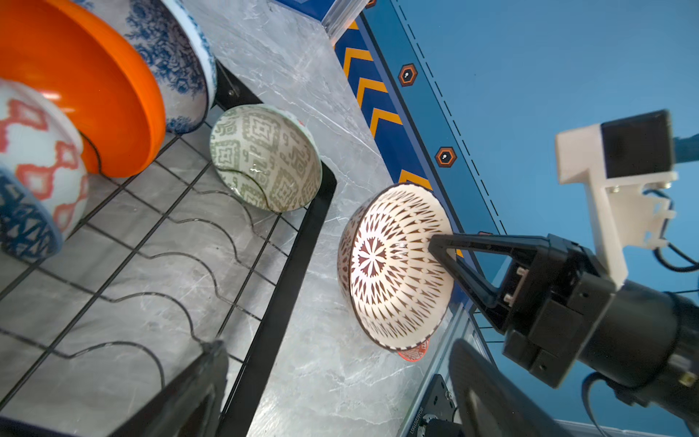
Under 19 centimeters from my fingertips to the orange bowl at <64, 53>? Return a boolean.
False
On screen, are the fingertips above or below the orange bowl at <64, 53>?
Below
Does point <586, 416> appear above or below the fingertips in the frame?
Below
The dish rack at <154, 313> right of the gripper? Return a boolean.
False
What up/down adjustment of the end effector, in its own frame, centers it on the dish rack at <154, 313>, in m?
Down 0.077 meters
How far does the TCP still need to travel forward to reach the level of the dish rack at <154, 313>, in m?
Approximately 0.092 meters
